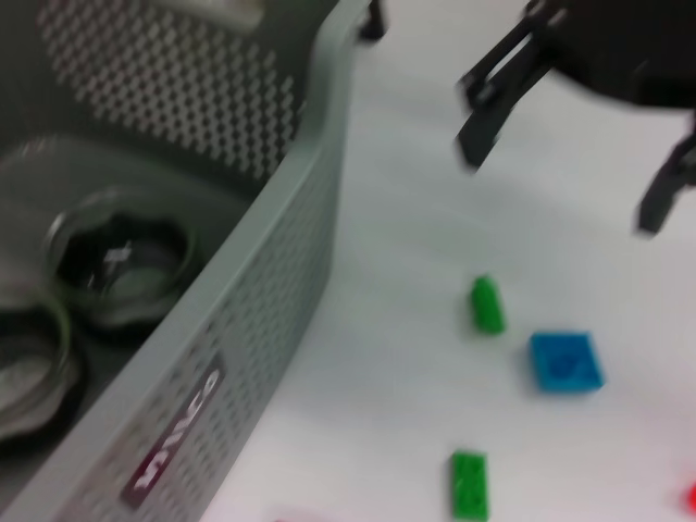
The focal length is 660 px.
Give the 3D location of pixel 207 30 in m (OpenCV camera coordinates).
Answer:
(-0.067, -0.117, 0.333)

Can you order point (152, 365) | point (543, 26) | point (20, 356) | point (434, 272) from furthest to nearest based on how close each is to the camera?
point (434, 272) → point (20, 356) → point (543, 26) → point (152, 365)

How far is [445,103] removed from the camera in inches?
19.67

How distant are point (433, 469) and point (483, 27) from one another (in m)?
0.391

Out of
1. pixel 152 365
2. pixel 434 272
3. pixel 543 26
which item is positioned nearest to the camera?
pixel 152 365

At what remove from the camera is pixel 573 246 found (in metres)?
0.420

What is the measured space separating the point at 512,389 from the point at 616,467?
0.061 metres

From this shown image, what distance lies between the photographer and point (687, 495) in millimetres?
326

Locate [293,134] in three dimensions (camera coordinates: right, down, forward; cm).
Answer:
(-2.6, -7.1, 35.5)

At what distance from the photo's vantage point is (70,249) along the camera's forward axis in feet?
1.135

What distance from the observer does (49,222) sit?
0.403m

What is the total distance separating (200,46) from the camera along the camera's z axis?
0.342 m

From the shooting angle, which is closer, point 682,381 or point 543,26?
point 543,26

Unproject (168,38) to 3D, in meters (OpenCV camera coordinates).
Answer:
(-0.090, -0.118, 0.347)

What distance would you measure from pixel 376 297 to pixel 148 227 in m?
0.135

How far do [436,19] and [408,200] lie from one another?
0.709 feet

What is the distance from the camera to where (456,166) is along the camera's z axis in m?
0.457

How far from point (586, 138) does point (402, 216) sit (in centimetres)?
16.1

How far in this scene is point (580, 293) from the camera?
15.67 inches

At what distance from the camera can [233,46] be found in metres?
0.332

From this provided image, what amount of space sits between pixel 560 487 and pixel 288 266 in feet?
0.572

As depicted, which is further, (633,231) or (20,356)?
(633,231)

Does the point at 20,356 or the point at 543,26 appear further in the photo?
the point at 20,356
